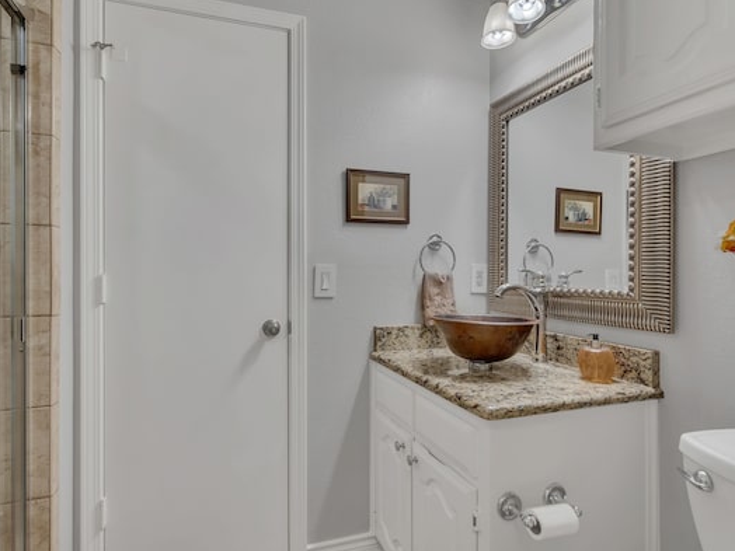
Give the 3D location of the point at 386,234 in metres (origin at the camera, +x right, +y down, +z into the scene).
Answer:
(0.08, -0.17, 1.87)

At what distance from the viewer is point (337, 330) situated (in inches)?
70.6

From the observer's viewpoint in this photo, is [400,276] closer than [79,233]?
No

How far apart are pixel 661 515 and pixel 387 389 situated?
2.90 ft

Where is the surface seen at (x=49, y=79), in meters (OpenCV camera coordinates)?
(-0.94, -0.58, 1.24)

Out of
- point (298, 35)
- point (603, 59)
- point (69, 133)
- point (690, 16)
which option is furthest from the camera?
point (298, 35)

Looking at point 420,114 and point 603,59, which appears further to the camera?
point 420,114

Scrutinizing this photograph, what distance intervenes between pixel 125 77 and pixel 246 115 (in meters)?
0.42

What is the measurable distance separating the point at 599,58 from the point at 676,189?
44 cm

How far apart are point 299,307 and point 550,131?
1.17m

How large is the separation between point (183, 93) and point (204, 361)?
0.98 meters

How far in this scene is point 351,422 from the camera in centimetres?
183

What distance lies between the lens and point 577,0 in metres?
1.54

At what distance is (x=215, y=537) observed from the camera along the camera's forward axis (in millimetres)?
1616

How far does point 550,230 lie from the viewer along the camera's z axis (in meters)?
1.72

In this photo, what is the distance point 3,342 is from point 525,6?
1974mm

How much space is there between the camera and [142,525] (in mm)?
1521

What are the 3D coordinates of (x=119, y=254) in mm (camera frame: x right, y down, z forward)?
(-866, -73, 1486)

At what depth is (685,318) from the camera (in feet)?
4.14

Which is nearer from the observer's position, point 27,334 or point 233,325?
point 27,334

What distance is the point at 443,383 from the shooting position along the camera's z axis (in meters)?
1.32

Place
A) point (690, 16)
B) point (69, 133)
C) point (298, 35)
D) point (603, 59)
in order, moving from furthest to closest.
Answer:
1. point (298, 35)
2. point (69, 133)
3. point (603, 59)
4. point (690, 16)

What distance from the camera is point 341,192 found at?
1791 mm
